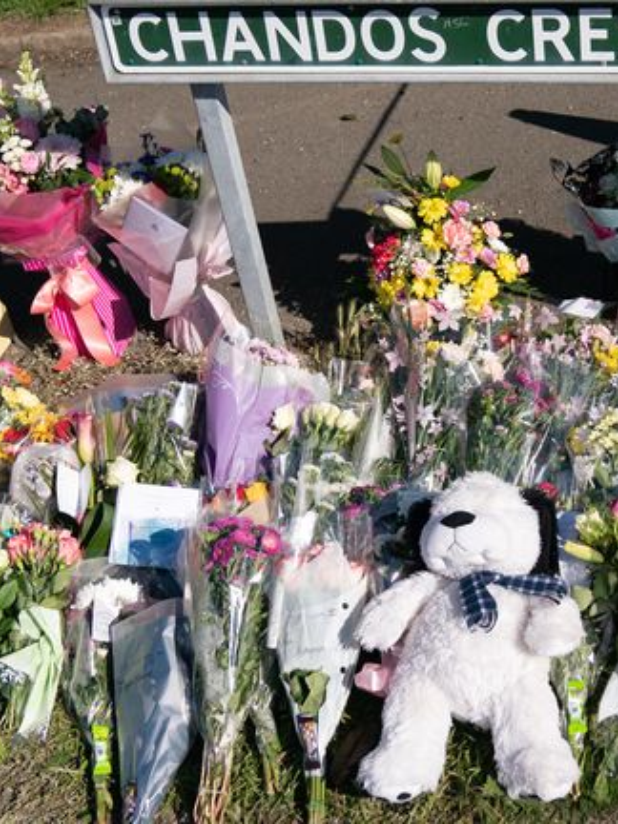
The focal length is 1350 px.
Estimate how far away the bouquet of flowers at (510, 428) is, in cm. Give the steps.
Opposite edges: (521, 369), (521, 486)
Real size: about 33.9 cm
Apparent size = 486 - 369 = 117 px
Distance = focal length * real size / apparent size = 1350 * 33.9 / 117 = 391.2 cm
